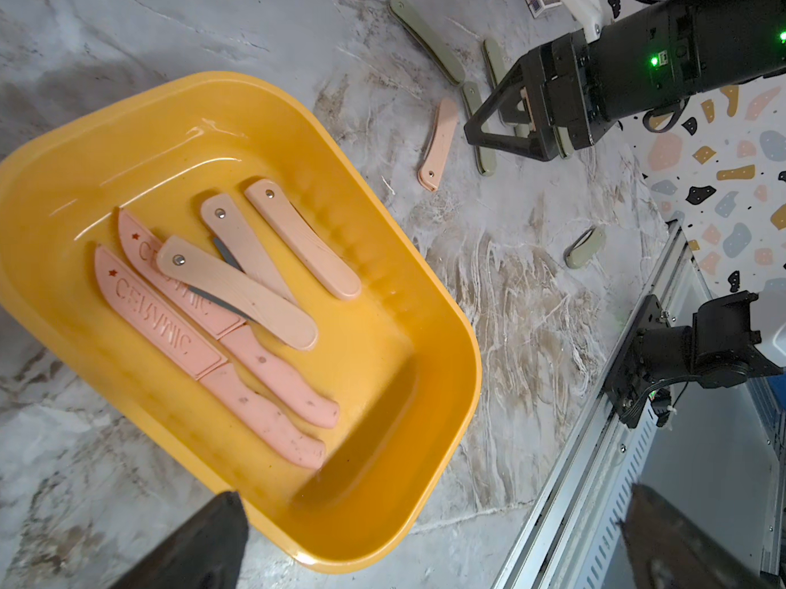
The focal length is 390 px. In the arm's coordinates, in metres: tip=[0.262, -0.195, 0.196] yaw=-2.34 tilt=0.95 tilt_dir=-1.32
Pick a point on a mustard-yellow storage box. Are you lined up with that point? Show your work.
Mustard-yellow storage box: pixel (367, 527)
Spot straight below the gripper: (260, 452)
Offset right in the picture ≈ 0.050 m
Offset up in the picture ≈ -0.036 m
Picture right, in the arm's axes = (cos(yaw), sin(yaw)) = (cos(-2.34), sin(-2.34)) = (-0.696, -0.718)
Picture up, in the arm's axes = (-sin(yaw), cos(yaw)) = (0.718, -0.696)
Move = offset right × picture right + offset up × picture up = 0.050 × (-0.696, -0.718) + (-0.036) × (0.718, -0.696) = (-0.061, -0.011) m
New position = tip + move = (0.262, -0.195) + (-0.061, -0.011) = (0.201, -0.206) m
Distance to move = √((-0.061)² + (-0.011)²) = 0.062 m
Lined up (within 0.02 m)? 0.062 ≥ 0.02, so no
